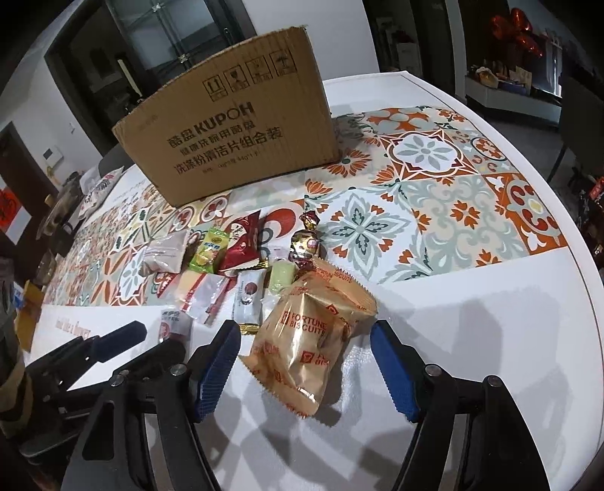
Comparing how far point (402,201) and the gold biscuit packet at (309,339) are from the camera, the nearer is the gold biscuit packet at (309,339).
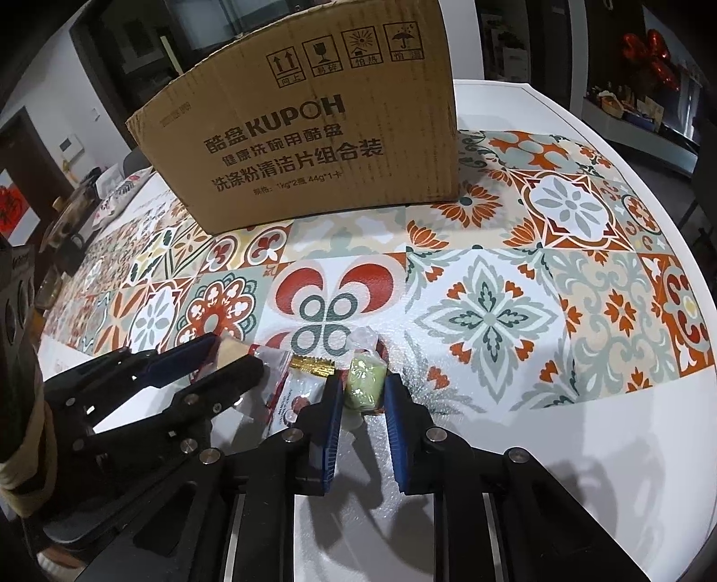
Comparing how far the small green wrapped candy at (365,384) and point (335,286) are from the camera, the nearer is the small green wrapped candy at (365,384).
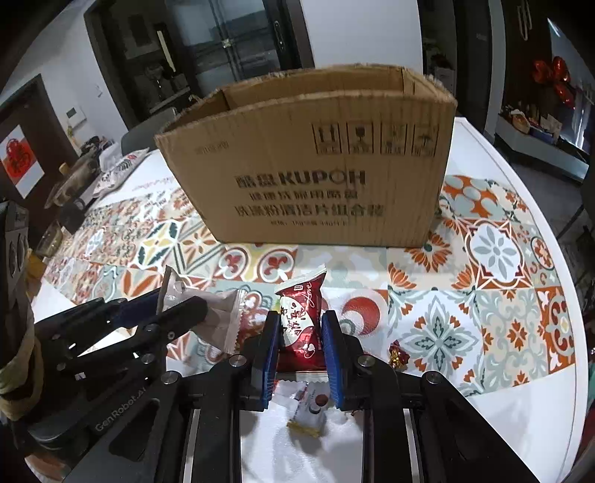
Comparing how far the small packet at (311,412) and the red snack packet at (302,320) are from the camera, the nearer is the red snack packet.
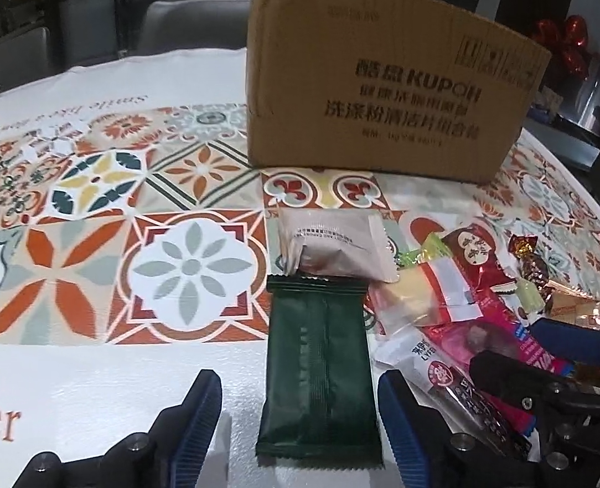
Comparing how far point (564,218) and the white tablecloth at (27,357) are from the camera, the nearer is the white tablecloth at (27,357).
